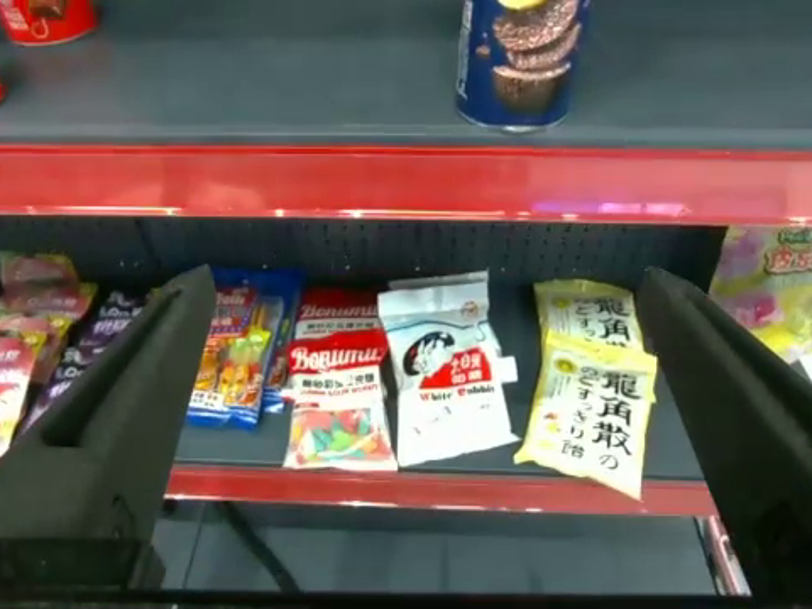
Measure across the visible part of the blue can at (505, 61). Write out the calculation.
Physical span ~ 6.0 cm
Edge pixels: (458, 59), (573, 66)
Span in pixels = sqrt((573 - 458)**2 + (66 - 59)**2) = 115 px
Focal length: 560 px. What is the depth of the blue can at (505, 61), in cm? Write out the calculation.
Distance from the camera = focal length * physical span / span in pixels = 560 * 6.0 / 115 = 29.2 cm
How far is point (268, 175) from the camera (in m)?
0.310
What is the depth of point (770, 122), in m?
0.310
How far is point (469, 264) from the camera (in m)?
0.784
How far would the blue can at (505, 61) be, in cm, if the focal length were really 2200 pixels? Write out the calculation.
Distance from the camera = focal length * physical span / span in pixels = 2200 * 6.0 / 115 = 114.8 cm
